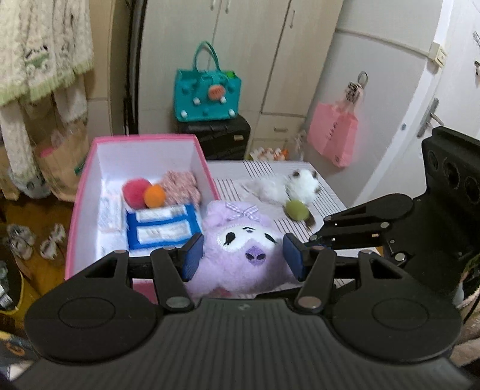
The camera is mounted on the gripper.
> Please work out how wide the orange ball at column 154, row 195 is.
Approx. 0.041 m.
